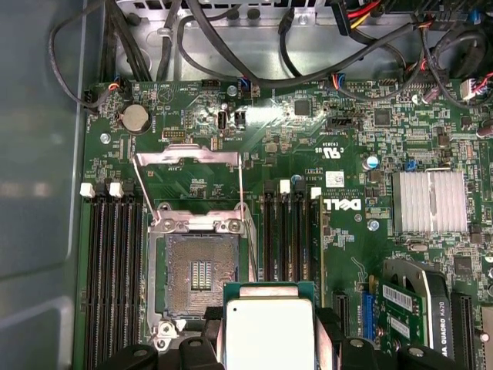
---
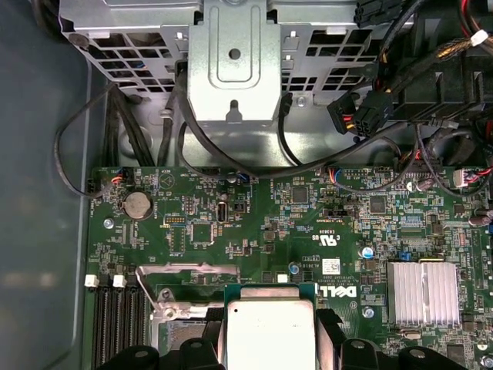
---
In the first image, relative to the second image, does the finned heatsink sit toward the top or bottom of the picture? Top.
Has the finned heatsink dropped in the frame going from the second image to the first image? No.
